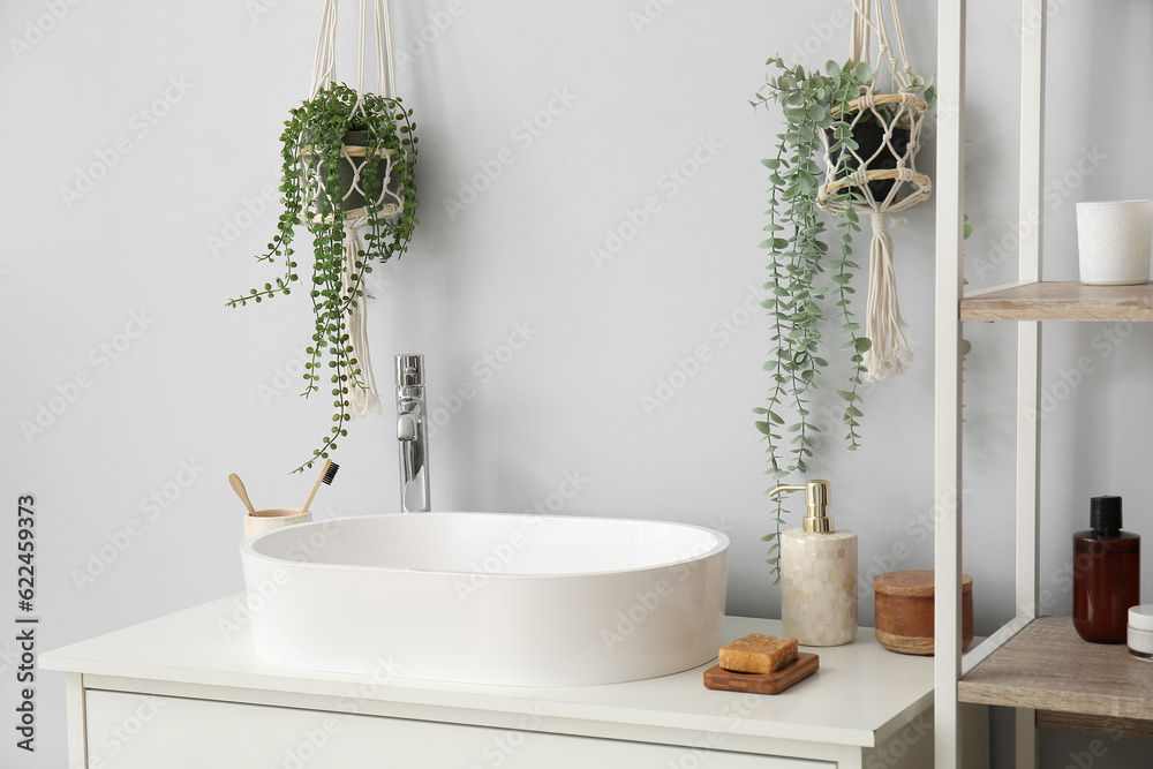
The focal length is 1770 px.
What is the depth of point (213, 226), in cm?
259.0
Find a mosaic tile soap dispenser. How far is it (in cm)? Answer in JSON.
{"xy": [818, 573], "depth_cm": 202.2}
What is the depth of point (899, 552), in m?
2.16
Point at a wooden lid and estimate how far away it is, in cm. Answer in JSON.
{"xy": [913, 583], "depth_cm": 199.6}
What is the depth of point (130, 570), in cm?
271.7
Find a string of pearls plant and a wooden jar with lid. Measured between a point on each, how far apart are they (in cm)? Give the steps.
String of pearls plant: at (329, 225), depth ≈ 232.6 cm
Wooden jar with lid: at (914, 611), depth ≈ 198.0 cm
Gap across the image ≈ 84.1 cm
Depth gap = 232.6 − 198.0 = 34.6 cm
Distance = √(gap across the image² + depth gap²) = √(84.1² + 34.6²) = 90.9 cm
